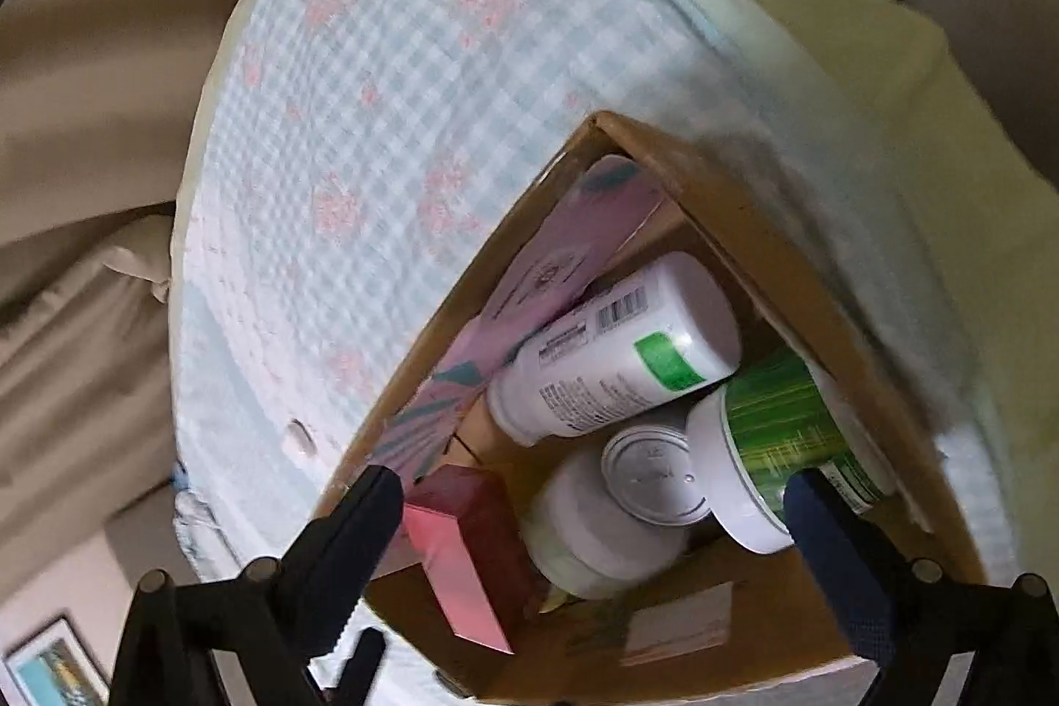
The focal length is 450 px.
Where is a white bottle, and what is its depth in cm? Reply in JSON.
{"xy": [661, 337], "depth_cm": 14.9}
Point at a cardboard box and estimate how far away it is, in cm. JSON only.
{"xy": [727, 620], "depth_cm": 16.0}
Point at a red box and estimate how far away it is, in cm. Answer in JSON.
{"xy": [460, 521], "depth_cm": 18.9}
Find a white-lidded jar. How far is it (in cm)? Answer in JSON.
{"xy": [583, 540], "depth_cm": 18.2}
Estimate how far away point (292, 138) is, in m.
0.275
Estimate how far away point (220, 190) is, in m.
0.345
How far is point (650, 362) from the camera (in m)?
0.153
